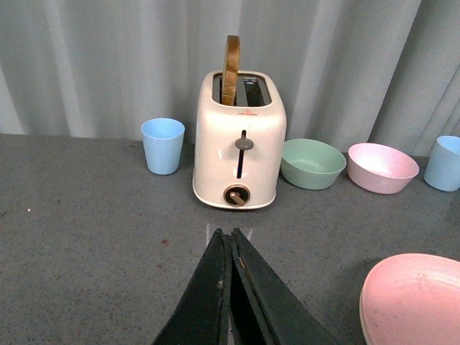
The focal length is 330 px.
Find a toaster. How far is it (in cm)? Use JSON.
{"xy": [240, 136], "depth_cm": 45.1}
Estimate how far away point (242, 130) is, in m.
0.449
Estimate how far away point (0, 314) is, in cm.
37.1
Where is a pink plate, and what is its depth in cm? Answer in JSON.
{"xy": [411, 291], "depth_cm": 40.6}
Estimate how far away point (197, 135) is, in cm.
49.7
